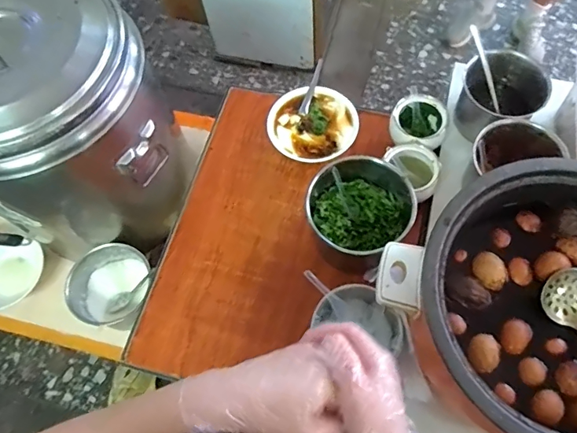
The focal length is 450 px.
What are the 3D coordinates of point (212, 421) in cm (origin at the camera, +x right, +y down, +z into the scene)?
(-5.6, 15.6, 33.6)

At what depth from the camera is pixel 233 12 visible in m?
1.785

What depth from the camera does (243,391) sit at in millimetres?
346

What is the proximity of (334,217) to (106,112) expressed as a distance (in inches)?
15.32

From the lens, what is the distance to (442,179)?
88.1 cm

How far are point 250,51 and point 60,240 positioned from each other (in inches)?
47.62

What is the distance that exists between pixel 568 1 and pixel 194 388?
236.4 cm

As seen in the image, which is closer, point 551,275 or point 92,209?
point 551,275

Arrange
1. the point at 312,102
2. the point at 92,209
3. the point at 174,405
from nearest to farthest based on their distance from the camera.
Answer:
the point at 174,405 < the point at 312,102 < the point at 92,209

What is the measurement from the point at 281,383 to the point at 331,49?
2217 millimetres

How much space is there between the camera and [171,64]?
2.037 meters

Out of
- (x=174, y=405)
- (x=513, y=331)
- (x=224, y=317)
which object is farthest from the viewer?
(x=224, y=317)

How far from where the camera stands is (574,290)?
554 millimetres

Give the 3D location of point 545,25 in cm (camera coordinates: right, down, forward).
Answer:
(111.7, -82.0, 193.3)

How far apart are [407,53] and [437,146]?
1265 mm

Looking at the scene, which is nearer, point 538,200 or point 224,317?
point 538,200

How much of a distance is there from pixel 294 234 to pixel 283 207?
55mm

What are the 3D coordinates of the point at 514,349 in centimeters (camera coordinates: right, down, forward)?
(28.9, 16.9, 54.7)

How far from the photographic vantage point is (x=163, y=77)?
204.1 centimetres

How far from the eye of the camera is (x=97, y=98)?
664 millimetres

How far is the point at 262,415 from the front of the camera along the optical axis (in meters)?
0.345

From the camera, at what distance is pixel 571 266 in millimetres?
554

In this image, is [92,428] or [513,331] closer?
[92,428]
